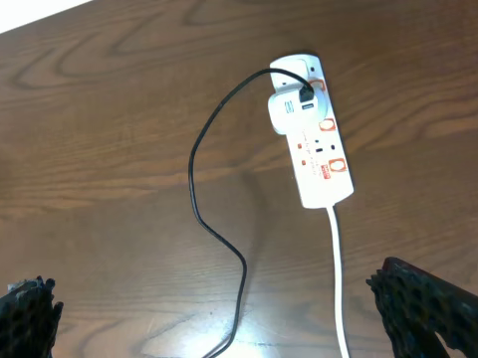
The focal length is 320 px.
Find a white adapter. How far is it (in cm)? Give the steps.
Pixel: (302, 113)
Opposite edges: (285, 56), (328, 206)
Size in pixels = sqrt((328 - 285)^2 + (206 - 56)^2) = 156 px
Actual size ≈ 20.5 cm
Distance from the camera = focal length * actual size / size in pixels = 320 * 20.5 / 156 = 42.1 cm
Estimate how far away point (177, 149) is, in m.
0.487
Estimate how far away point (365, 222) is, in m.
0.414
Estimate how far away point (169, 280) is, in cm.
46.6
